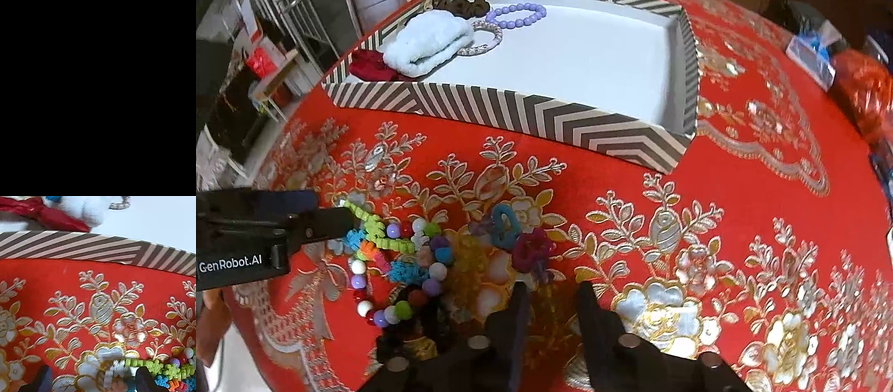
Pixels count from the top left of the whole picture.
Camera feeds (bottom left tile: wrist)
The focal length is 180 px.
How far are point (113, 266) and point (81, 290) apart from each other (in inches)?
1.52

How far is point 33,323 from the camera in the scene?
0.13 metres

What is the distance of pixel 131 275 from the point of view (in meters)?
0.16

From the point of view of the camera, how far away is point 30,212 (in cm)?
15.5

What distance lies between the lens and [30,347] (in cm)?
12.2

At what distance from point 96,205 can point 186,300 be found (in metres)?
0.12

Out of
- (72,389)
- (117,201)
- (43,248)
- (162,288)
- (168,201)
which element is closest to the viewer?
(72,389)

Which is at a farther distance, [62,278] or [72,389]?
[62,278]

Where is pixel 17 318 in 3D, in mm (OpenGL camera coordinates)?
(-63, -17, -131)

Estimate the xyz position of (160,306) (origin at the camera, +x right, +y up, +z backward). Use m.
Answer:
(0.056, -0.010, -0.154)

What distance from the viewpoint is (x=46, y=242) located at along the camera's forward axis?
134 millimetres

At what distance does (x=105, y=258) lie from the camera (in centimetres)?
15.5

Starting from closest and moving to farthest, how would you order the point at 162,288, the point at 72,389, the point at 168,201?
the point at 72,389 < the point at 162,288 < the point at 168,201

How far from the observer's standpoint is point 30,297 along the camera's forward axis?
139 millimetres

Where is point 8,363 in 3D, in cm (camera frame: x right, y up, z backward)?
(-6.8, -4.9, -11.5)

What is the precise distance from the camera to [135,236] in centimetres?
18.3

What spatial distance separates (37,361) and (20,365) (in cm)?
1.3

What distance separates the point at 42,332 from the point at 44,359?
2.0cm

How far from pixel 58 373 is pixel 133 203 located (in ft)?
0.70

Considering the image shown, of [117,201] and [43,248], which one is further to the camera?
[117,201]

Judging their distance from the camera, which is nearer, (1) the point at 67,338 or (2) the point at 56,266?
(1) the point at 67,338

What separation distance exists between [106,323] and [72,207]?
101mm

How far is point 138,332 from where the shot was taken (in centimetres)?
14.0
